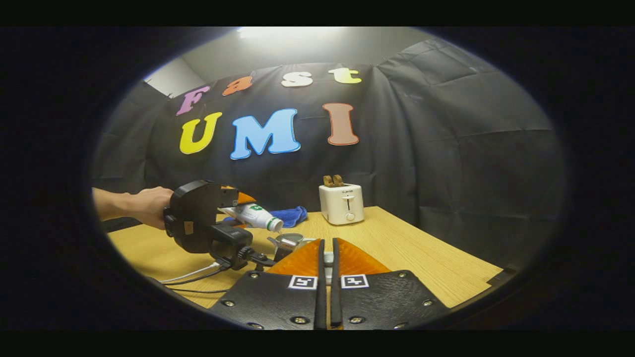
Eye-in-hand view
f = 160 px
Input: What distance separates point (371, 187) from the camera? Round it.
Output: 30 in or so.
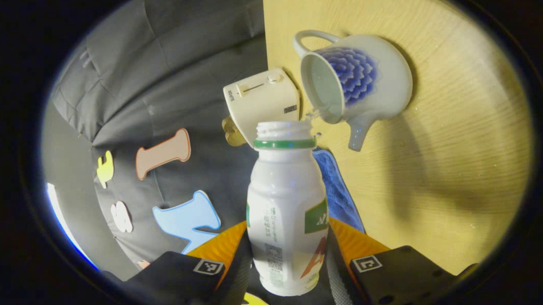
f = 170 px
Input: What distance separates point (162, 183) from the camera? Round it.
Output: 22 in or so.
